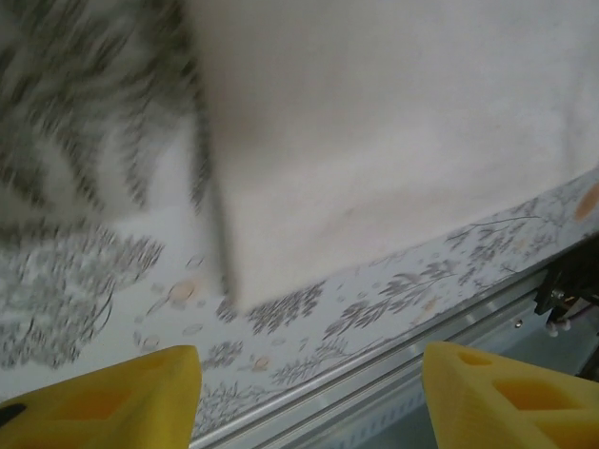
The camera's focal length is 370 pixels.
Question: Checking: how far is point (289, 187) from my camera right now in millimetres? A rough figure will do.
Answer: The camera is 142 millimetres from point (289, 187).

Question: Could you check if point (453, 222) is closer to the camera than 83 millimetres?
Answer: Nope.

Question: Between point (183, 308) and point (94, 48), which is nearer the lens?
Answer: That would be point (94, 48).

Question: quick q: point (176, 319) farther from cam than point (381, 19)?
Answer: Yep.

